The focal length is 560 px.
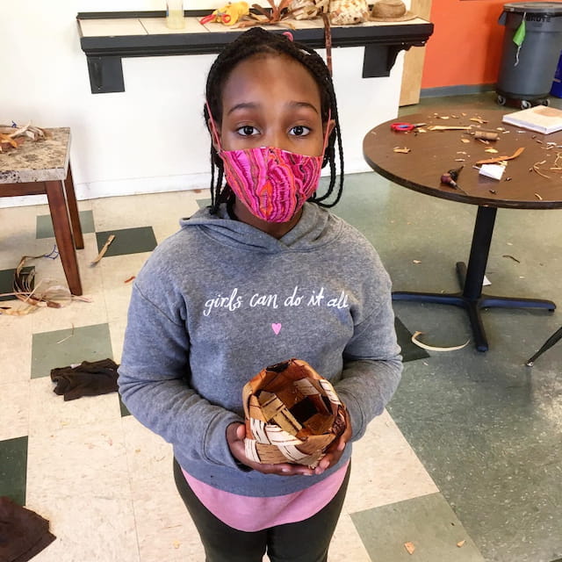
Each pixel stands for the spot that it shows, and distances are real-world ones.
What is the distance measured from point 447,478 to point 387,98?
8.58ft

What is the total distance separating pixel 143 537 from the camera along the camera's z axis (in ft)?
4.72

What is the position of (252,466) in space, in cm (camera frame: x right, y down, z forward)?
(-4, 23, 71)

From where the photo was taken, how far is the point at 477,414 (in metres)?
1.86

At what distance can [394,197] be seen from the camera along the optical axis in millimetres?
3449

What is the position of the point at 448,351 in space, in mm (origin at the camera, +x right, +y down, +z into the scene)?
(637, 269, 2148)

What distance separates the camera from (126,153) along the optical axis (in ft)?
10.9

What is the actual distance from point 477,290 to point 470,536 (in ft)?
3.77

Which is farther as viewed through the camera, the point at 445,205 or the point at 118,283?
the point at 445,205

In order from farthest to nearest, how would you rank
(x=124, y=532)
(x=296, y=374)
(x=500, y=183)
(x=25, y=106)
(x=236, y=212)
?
1. (x=25, y=106)
2. (x=500, y=183)
3. (x=124, y=532)
4. (x=236, y=212)
5. (x=296, y=374)

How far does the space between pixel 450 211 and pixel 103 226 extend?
1969mm

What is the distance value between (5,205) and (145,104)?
1.00m

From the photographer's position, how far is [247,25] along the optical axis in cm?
283

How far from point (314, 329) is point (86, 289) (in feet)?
6.28

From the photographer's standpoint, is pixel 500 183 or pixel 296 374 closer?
pixel 296 374

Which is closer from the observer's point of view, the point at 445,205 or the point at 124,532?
the point at 124,532

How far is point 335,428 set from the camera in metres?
0.69

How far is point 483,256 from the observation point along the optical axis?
2.31 metres

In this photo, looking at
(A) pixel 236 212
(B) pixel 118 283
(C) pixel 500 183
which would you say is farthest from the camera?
(B) pixel 118 283

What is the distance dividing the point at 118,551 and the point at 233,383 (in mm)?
869

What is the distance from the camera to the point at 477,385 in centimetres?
198

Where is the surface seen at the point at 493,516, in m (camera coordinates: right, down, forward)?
(0.57, 0.63, 1.51)

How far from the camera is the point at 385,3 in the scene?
3066 millimetres
